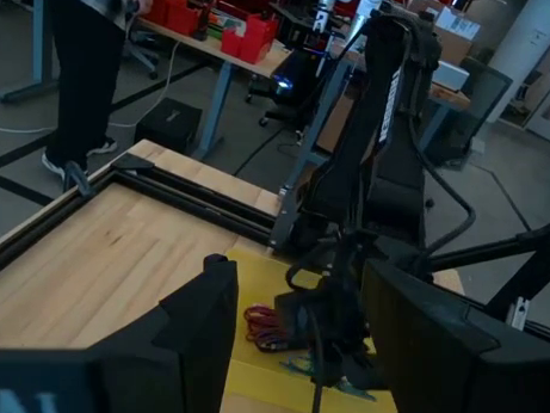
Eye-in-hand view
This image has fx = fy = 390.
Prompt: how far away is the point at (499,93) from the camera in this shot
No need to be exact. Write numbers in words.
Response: Two hundred seventy-four centimetres

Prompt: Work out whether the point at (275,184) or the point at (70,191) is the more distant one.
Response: The point at (275,184)

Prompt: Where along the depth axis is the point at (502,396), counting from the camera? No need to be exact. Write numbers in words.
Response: Five centimetres

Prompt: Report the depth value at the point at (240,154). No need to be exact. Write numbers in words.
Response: Two hundred seventy-four centimetres

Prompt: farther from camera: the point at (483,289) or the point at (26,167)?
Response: The point at (483,289)

